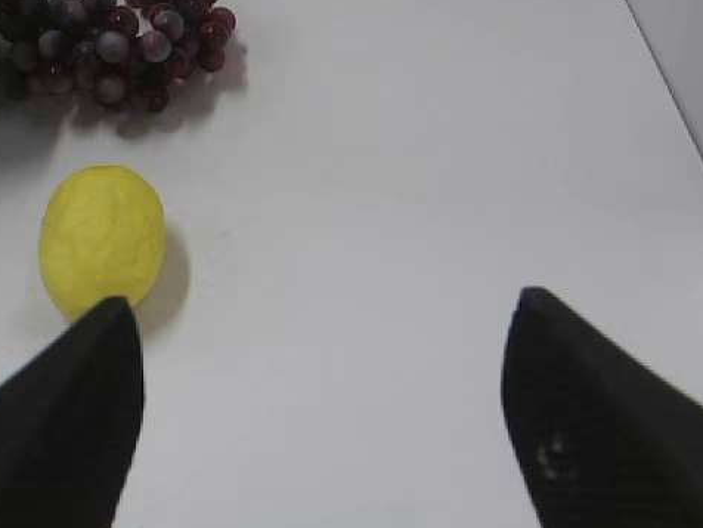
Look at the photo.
**Is the surface at (291, 138) further back in the scene than the lemon seen at (104, 241)? Return a boolean.**
True

**What's the distance to the surface at (25, 113) from the camera position?**
About 46.2cm.

**Tell me the distance between the camera and the grapes seen at (112, 37).**
About 41.5cm.

**What depth would a depth sensor at the camera report for the surface at (584, 207)?**
About 44.0cm.

**I need to know which is nearer the camera, the surface at (40, 126) or the surface at (198, 414).**
The surface at (198, 414).

